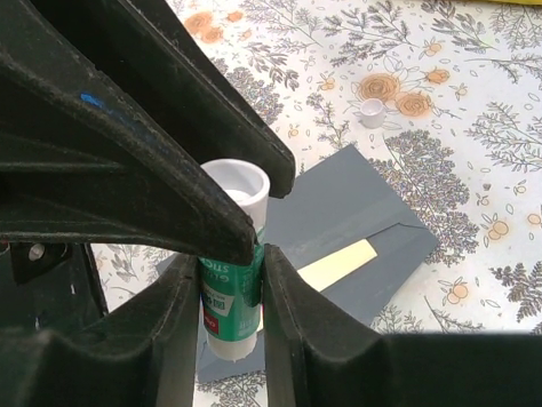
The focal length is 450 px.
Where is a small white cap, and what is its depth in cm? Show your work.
Position in the image: (372, 112)
Edge pixels: (372, 98), (372, 128)
Size in the image = 128 − 98 = 30 px
Actual size ≈ 2.7 cm
Distance from the camera = focal length × actual size / size in the image = 450 × 2.7 / 30 = 40.5 cm
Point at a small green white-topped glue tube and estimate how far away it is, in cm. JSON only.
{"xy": [230, 286], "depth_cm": 12.8}
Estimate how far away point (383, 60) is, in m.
0.461
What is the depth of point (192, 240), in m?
0.111
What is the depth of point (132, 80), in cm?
11.2
